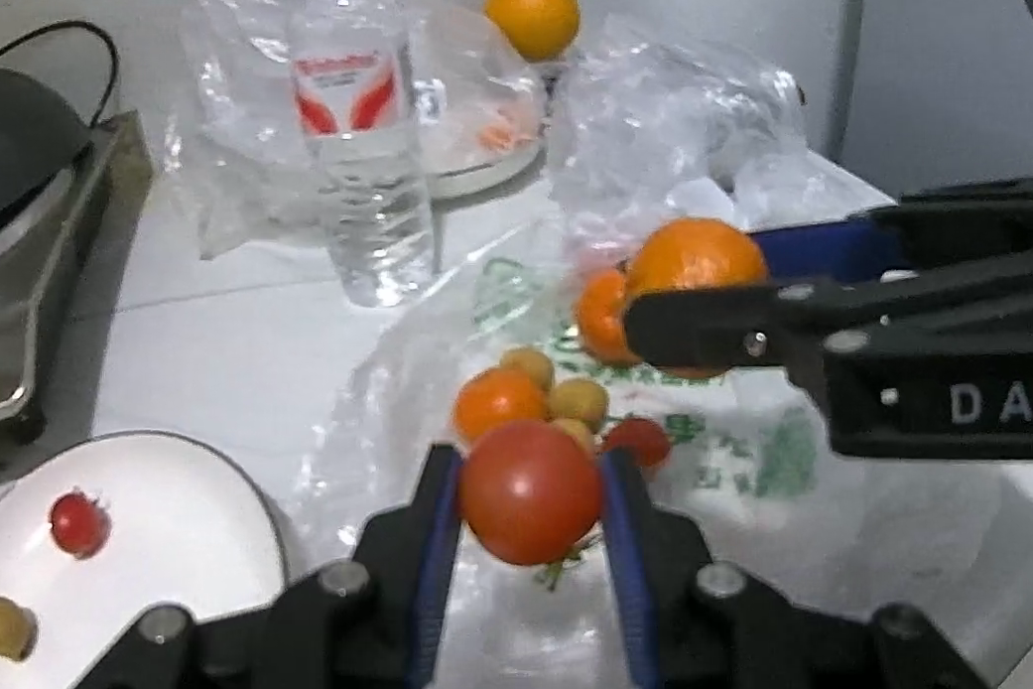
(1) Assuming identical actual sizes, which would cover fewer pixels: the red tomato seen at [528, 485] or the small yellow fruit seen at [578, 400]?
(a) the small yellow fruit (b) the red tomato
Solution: (a) the small yellow fruit
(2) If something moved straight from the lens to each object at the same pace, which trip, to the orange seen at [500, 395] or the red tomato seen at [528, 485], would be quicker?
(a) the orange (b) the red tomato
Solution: (b) the red tomato
